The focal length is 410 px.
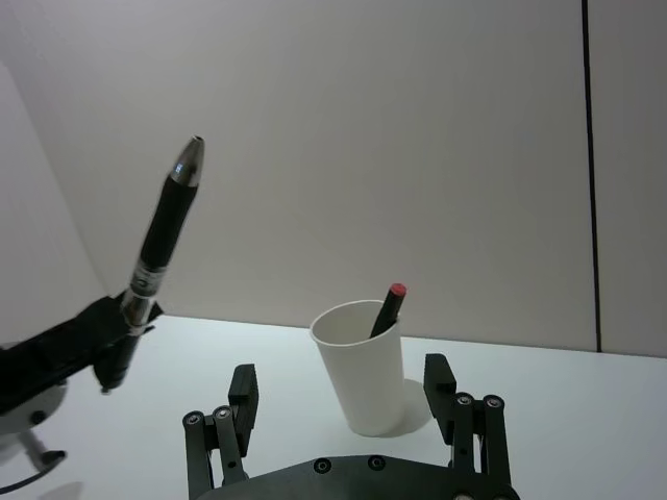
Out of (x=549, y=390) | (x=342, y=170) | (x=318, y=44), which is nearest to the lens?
(x=549, y=390)

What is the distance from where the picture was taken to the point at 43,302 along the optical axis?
2.519 ft

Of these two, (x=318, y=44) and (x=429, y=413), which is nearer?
(x=429, y=413)

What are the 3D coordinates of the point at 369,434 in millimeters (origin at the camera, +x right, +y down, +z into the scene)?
(37, 180, 399)

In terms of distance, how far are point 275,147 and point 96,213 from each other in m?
0.497

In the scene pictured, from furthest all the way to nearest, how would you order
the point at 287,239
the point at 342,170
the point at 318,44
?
1. the point at 287,239
2. the point at 342,170
3. the point at 318,44

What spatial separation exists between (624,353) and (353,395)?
29.1 centimetres

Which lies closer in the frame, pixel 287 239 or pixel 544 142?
pixel 544 142

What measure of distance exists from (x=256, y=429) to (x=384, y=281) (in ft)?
0.783

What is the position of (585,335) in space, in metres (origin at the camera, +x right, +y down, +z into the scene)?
(0.274, 0.092, 0.439)

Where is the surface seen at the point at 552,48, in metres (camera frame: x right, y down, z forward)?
(0.197, -0.180, 0.361)

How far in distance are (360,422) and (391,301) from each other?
0.417ft

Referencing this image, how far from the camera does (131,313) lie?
175 millimetres

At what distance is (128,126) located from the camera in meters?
0.672

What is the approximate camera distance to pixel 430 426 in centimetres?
39.7

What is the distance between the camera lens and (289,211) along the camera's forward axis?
586 millimetres

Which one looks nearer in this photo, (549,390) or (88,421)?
(549,390)

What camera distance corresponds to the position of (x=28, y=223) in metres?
0.745

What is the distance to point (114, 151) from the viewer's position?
28.39 inches

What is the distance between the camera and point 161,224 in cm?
14.8

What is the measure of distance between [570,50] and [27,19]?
829mm

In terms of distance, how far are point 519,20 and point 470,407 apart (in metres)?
0.366

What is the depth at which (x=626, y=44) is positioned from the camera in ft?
1.100
